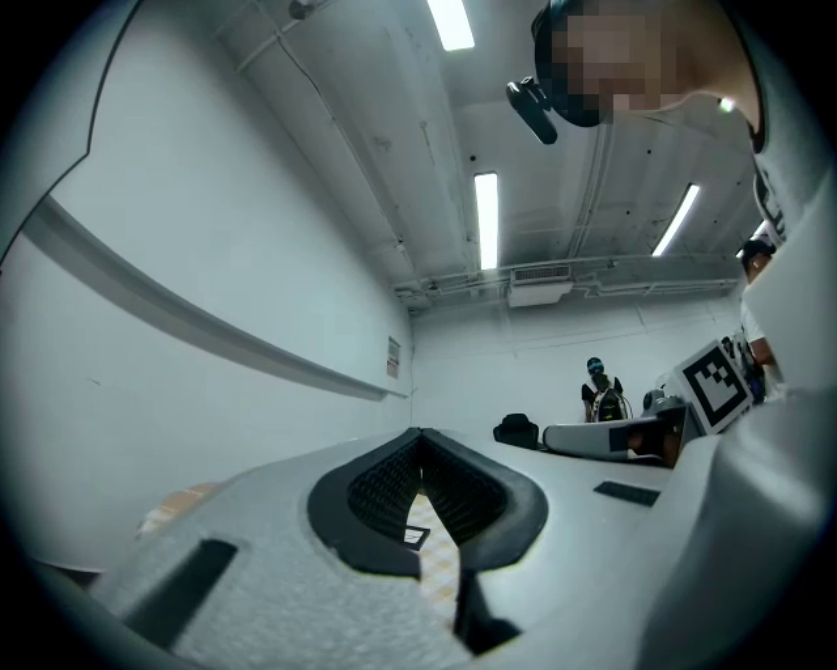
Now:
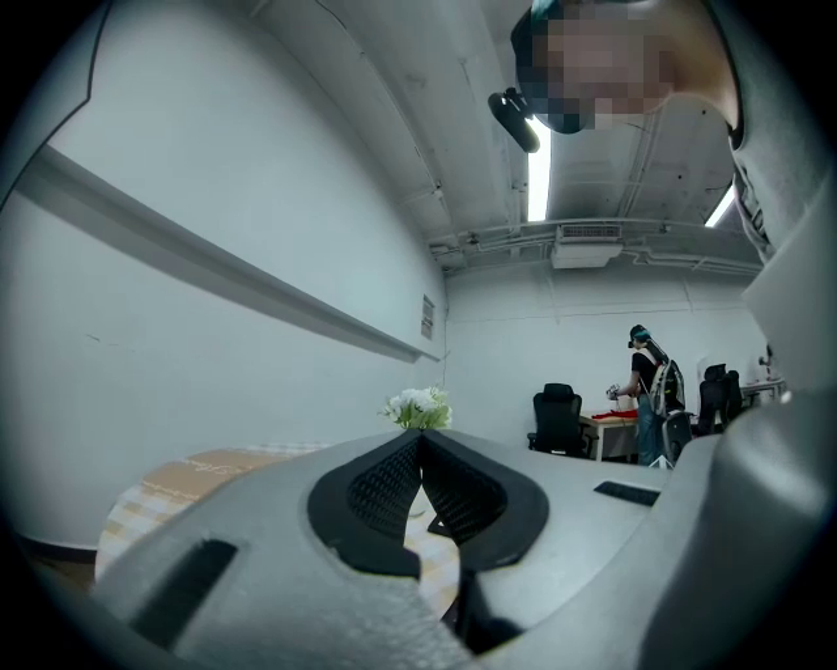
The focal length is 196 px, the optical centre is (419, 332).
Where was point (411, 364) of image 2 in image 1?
[378, 402]
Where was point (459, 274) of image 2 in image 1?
[424, 314]
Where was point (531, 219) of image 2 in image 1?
[484, 267]
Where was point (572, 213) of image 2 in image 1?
[523, 259]
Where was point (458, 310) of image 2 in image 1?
[423, 349]
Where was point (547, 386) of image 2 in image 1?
[507, 417]
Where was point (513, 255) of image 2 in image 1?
[473, 296]
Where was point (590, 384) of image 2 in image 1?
[550, 411]
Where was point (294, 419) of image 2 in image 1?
[268, 458]
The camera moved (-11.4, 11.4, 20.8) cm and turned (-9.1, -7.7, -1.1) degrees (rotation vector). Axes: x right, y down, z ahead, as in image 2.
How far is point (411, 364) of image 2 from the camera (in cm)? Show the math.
Match in image 1: (378, 402)
Lens distortion: small
Without the rotation = (378, 402) rotated by (9.1, 7.7, 1.1) degrees = (405, 367)
Shift in x = 405 - 411 = -6 px, too small to triangulate
Depth ≈ 243.9 cm
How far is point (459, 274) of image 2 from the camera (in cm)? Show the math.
Match in image 1: (424, 314)
Lens distortion: small
Without the rotation = (424, 314) rotated by (9.1, 7.7, 1.1) degrees = (452, 282)
Shift in y = 282 - 274 = 8 px, too small to triangulate
Depth ≈ 340.0 cm
